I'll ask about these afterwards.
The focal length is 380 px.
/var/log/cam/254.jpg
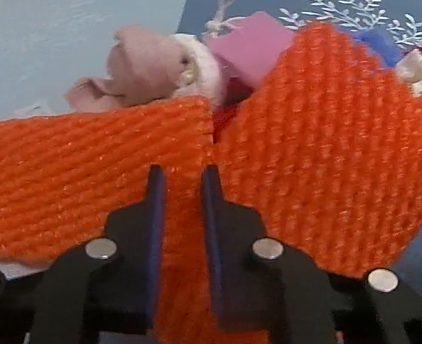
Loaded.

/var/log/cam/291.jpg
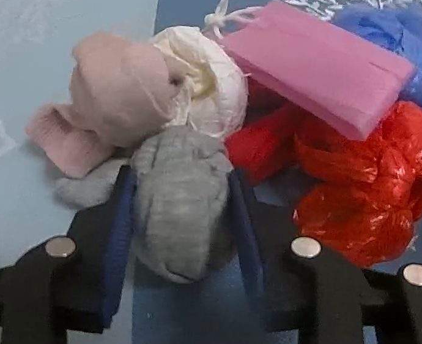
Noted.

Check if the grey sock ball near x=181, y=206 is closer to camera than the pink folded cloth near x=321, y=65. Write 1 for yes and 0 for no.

1

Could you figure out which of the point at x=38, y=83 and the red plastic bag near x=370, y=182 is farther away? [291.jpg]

the point at x=38, y=83

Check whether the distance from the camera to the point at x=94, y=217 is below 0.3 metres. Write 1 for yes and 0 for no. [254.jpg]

1

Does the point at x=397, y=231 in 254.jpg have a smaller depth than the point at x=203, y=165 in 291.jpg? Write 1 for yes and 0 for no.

0

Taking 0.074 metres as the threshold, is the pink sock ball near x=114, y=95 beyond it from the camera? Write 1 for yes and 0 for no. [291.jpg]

1

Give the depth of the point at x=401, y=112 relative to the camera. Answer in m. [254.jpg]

0.144 metres

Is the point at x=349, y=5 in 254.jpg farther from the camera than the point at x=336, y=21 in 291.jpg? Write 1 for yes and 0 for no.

1

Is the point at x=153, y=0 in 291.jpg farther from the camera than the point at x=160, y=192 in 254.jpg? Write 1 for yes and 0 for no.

1

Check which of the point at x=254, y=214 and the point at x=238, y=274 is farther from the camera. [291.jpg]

the point at x=238, y=274

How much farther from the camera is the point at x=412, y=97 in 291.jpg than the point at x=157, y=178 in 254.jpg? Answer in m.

0.030 metres

